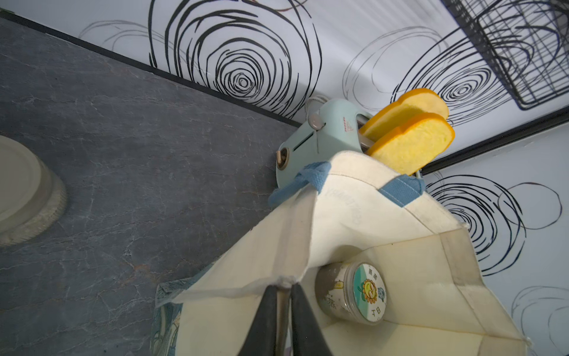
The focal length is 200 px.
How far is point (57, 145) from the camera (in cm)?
24.2
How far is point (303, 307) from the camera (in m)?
0.076
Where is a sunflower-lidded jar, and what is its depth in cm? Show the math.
Location: (348, 286)
Endpoints: (315, 293), (385, 293)
Span in the image = 385 - 315 = 70 px
Physical span ≈ 10.8 cm
Distance from the camera = focal length × physical span / span in the image = 200 × 10.8 / 70 = 30.9 cm
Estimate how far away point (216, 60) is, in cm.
36.9
